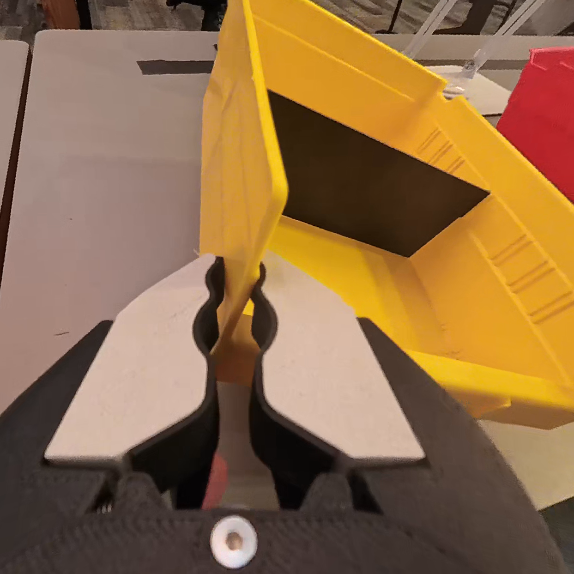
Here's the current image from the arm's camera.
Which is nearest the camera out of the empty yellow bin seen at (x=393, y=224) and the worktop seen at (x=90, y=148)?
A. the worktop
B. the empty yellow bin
B.
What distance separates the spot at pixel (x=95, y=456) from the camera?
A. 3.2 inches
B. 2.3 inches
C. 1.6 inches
B.
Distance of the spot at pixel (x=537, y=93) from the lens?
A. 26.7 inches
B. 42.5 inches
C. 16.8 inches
C.
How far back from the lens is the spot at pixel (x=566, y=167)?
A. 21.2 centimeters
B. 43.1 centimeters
B.
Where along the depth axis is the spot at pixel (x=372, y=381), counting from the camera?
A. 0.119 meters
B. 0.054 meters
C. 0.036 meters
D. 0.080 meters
D.
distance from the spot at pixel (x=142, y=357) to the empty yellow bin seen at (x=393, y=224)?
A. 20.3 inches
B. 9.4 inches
B.
